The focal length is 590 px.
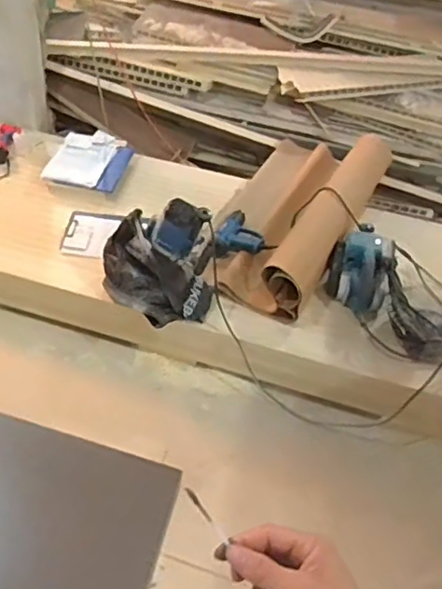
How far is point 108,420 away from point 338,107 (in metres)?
1.792

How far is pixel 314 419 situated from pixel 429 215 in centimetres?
119.1

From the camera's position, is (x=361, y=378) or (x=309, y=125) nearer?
(x=361, y=378)

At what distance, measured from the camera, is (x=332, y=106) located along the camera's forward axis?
8.851 feet

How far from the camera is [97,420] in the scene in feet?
5.530

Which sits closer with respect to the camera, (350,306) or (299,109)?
(350,306)

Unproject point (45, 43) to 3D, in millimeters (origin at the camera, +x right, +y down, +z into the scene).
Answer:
(-771, -1106, 2476)

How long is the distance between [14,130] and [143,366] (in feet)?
3.970

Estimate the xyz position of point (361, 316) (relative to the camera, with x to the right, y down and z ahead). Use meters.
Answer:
(0.438, 0.065, 1.914)

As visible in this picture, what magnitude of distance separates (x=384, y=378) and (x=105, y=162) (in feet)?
4.346

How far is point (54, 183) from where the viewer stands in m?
2.239

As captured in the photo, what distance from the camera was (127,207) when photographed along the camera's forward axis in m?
2.218

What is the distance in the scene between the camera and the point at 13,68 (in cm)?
237.4

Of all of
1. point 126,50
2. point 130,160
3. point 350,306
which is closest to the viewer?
point 350,306

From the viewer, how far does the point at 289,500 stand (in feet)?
6.212

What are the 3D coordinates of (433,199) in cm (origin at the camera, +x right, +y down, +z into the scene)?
(91.6, -41.7, 263.8)

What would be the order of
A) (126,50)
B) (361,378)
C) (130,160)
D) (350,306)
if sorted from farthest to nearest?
(126,50) → (130,160) → (350,306) → (361,378)

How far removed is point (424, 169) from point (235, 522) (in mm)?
1751

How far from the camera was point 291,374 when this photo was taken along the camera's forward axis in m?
1.847

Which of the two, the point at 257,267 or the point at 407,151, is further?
the point at 407,151

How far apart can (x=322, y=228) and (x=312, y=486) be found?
2.689ft

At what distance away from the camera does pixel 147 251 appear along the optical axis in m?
1.807

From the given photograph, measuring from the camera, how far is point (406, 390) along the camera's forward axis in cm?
175.3
